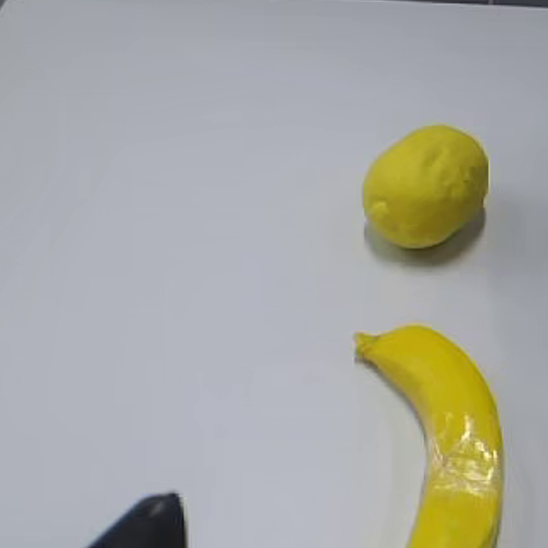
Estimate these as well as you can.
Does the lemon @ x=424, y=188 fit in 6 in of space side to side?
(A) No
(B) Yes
(B) Yes
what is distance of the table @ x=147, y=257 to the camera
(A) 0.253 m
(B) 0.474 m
(B) 0.474 m
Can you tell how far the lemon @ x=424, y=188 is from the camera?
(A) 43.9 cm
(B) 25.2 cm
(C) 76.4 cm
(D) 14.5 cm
(A) 43.9 cm
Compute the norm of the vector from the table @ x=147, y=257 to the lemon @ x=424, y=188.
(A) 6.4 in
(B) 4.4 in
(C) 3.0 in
(A) 6.4 in
